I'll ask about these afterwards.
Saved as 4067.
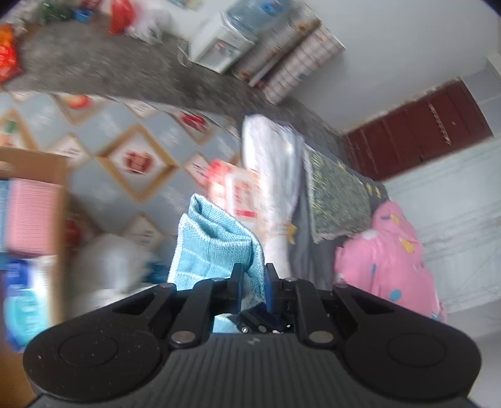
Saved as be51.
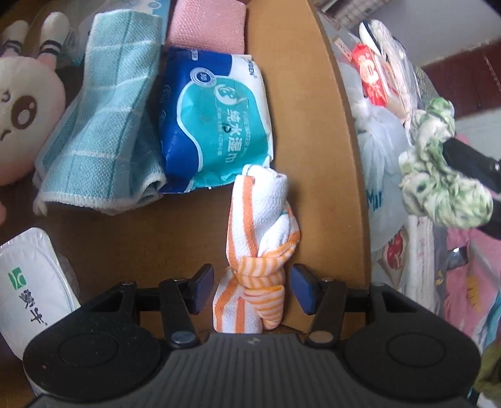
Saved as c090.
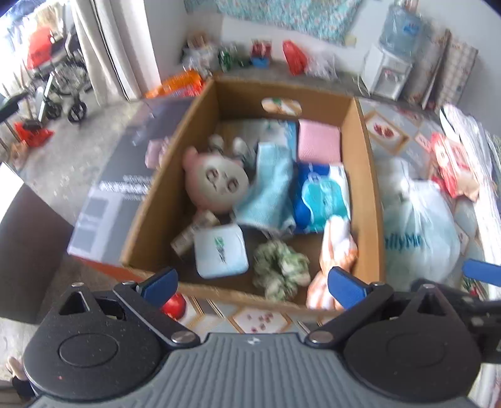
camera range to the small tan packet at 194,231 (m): 0.30
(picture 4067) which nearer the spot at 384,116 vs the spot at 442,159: spot at 442,159
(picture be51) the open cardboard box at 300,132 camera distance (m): 0.16
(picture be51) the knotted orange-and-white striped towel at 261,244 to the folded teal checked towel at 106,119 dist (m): 0.13
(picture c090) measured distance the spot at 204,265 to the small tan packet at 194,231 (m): 0.05
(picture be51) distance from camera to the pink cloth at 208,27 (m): 0.18
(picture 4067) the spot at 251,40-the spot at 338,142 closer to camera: spot at 251,40
